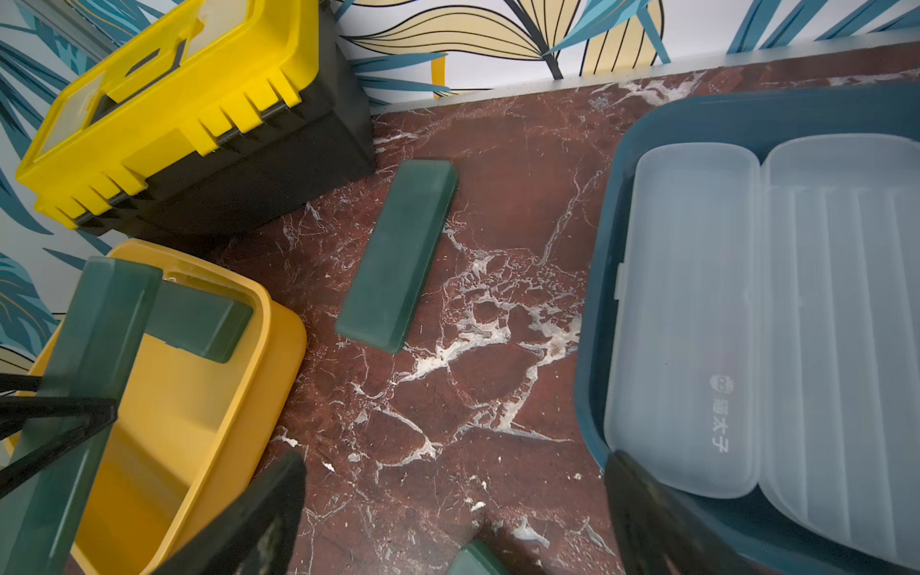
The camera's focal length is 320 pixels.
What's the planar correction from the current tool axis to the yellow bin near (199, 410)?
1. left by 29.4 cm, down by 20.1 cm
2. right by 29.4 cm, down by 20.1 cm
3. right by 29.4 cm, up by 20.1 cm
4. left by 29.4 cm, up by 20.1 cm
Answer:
1
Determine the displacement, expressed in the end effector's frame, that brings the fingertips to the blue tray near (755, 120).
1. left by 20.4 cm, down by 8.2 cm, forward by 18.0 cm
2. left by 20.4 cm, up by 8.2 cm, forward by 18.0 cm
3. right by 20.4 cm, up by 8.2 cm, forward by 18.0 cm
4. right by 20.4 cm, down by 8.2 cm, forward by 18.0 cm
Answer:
3
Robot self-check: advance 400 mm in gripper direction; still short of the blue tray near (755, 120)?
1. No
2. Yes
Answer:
1
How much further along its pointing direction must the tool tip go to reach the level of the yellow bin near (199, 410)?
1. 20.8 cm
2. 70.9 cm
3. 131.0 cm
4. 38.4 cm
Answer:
1
